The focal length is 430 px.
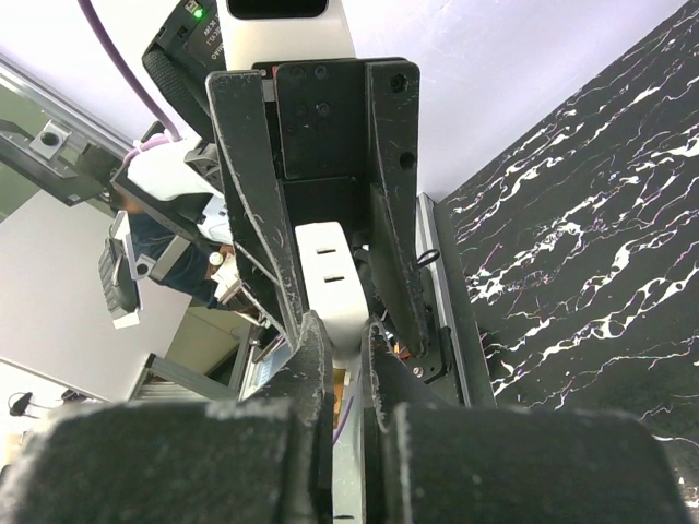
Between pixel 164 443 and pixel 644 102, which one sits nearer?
pixel 164 443

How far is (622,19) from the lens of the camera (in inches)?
24.21

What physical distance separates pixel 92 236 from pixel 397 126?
2.201m

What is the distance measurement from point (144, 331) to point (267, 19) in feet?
7.017

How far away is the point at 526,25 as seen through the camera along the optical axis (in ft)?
2.069

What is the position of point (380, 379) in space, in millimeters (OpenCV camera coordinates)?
(5, 23, 87)

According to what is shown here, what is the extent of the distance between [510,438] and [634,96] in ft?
2.123

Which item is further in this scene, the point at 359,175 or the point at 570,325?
the point at 570,325

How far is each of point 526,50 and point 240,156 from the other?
2.116 feet

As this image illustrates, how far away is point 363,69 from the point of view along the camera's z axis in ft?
0.608

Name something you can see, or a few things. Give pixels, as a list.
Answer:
- green light (197, 12)

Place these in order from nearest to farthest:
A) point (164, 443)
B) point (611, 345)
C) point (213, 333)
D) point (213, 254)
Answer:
1. point (164, 443)
2. point (611, 345)
3. point (213, 254)
4. point (213, 333)

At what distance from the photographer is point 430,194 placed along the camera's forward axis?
0.835 metres

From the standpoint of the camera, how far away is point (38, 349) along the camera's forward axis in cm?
172.7

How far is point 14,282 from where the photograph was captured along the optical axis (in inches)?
68.46

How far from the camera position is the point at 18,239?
70.46 inches

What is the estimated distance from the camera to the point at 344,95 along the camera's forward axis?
0.618ft

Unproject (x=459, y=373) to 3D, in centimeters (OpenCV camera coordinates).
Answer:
(12.6, 12.9, 51.2)
